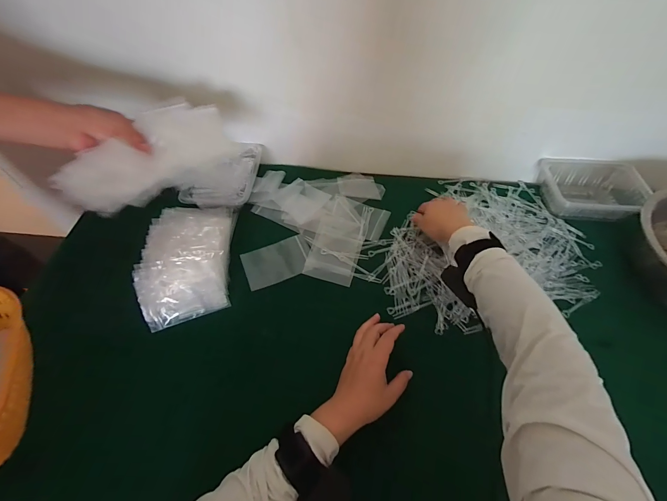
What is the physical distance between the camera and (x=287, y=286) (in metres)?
0.517

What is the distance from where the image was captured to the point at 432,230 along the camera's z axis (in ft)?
1.613

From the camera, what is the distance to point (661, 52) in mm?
888

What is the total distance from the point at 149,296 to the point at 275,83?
0.456 m

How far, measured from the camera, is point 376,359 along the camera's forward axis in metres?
0.394

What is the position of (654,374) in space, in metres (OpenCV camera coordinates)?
(0.497, 0.191, 0.474)

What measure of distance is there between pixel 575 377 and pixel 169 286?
0.514 m

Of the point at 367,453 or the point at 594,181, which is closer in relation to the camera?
the point at 367,453

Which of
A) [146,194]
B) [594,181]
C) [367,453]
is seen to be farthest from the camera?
[594,181]

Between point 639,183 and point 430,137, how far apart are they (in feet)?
1.315

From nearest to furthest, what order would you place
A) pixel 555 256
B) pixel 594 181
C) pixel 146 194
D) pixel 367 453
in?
pixel 146 194 → pixel 367 453 → pixel 555 256 → pixel 594 181

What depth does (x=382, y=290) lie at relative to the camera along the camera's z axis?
20.12 inches

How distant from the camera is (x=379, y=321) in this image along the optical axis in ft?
1.500

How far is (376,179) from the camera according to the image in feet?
2.180

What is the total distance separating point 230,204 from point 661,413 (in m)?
0.758

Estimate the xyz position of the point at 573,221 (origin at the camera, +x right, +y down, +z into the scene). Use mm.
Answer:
(474, -57, 604)

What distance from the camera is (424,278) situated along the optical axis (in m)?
0.522

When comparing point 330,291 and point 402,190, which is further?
point 402,190

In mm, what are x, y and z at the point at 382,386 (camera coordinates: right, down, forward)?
(61, 169, 383)

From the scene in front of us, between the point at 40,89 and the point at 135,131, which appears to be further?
the point at 40,89

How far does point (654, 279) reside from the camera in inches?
19.49

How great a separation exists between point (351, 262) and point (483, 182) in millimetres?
354

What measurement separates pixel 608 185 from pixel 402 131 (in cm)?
43.0
